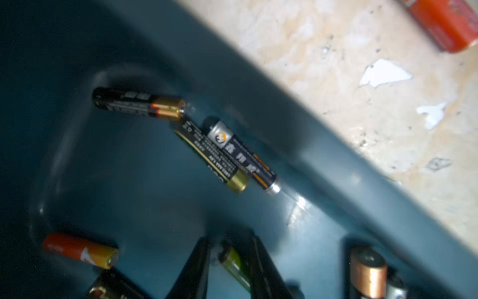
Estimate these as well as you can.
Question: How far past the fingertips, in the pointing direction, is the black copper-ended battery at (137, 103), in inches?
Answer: 0.8 inches

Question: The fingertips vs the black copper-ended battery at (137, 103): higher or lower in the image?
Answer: Lower

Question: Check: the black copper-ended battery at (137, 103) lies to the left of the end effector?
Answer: Yes

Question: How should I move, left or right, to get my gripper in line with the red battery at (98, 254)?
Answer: Left

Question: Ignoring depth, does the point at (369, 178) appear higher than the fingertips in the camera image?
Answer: Yes

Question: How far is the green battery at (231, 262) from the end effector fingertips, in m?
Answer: 0.008 metres

